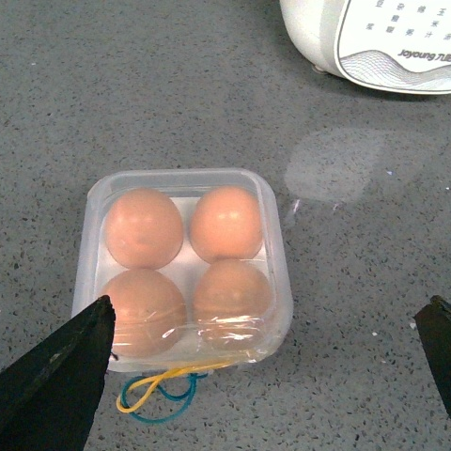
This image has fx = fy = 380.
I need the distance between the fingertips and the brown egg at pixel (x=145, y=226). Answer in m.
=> 0.097
